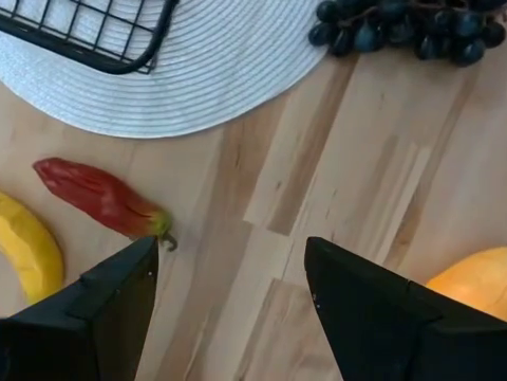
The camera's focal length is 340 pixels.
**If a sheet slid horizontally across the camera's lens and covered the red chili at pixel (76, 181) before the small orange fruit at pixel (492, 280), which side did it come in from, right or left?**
left

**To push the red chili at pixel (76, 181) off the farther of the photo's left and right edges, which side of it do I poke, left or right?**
left

